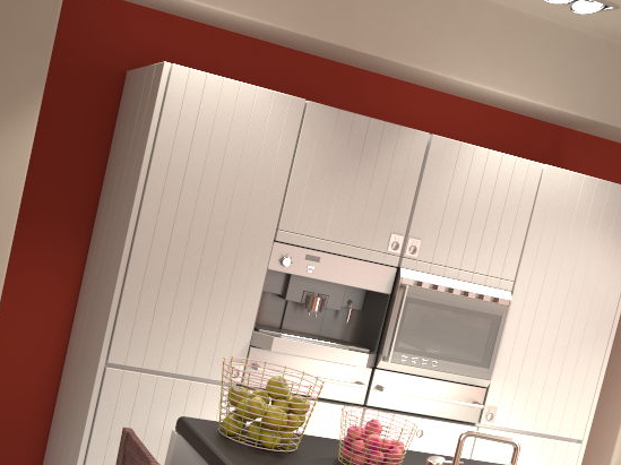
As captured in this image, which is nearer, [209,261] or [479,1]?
[209,261]

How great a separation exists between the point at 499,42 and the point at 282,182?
1.44 metres

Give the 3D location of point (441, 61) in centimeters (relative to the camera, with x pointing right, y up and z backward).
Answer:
(63, 82, -498)

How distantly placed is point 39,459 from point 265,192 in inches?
70.3

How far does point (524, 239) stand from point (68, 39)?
7.74 feet

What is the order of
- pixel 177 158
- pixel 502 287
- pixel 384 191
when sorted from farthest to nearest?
1. pixel 502 287
2. pixel 384 191
3. pixel 177 158

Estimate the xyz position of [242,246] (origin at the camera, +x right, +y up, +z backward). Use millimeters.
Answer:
(-295, -59, -4349)

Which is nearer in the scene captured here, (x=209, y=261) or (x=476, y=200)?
(x=209, y=261)

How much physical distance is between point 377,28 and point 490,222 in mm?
1053

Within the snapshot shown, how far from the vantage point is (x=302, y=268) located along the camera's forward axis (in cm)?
447

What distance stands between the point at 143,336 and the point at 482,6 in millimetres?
2321

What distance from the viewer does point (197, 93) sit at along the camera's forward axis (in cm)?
420

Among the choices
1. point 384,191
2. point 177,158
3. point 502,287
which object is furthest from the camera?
point 502,287

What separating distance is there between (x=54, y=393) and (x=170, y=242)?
116cm

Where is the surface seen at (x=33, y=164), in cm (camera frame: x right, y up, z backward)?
(-131, 32, -468)

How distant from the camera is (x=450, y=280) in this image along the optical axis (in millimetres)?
4760

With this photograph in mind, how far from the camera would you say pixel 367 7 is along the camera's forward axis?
189 inches

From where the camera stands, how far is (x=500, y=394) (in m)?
4.94

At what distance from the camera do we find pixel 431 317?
472 cm

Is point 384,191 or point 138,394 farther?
point 384,191

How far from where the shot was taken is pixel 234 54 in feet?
16.5

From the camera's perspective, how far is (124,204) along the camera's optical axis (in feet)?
14.1

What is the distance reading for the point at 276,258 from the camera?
4422mm
